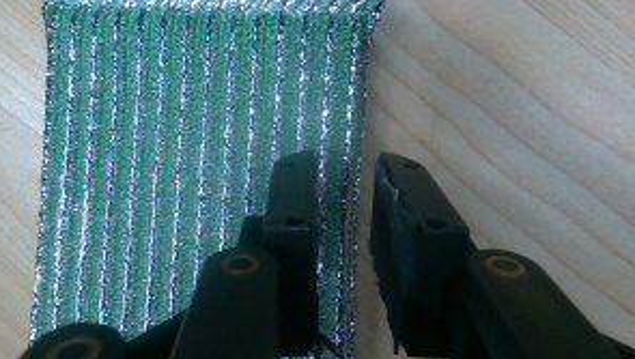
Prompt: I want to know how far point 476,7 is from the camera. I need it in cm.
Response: 13.1 cm from the camera.

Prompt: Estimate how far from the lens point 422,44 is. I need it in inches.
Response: Looks like 5.2 in.

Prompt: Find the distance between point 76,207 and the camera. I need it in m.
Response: Roughly 0.110 m from the viewpoint.

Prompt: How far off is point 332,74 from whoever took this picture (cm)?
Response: The camera is 11.0 cm from point 332,74.

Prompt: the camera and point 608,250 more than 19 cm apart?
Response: no

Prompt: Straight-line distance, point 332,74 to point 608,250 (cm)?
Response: I'd say 8.9 cm.

